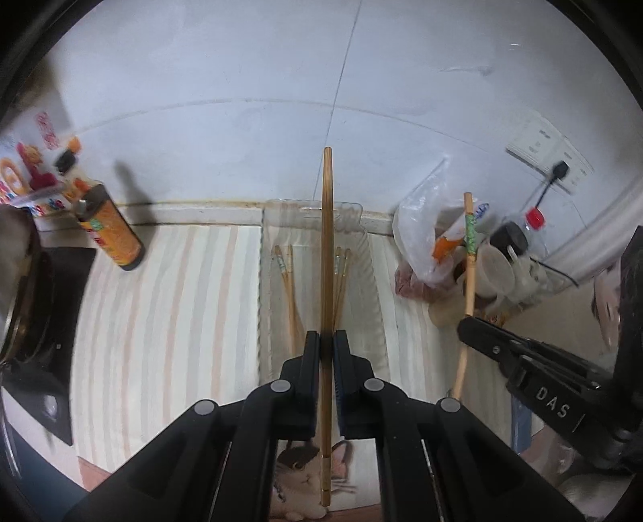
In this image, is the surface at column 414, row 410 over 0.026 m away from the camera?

yep

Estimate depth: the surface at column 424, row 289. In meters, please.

around 0.404 m

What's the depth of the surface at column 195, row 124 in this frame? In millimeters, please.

around 243 mm

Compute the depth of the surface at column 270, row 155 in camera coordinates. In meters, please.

around 0.308 m

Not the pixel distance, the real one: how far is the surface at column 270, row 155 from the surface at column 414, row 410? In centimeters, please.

around 33.4 cm

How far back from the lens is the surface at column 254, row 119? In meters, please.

around 0.251 m

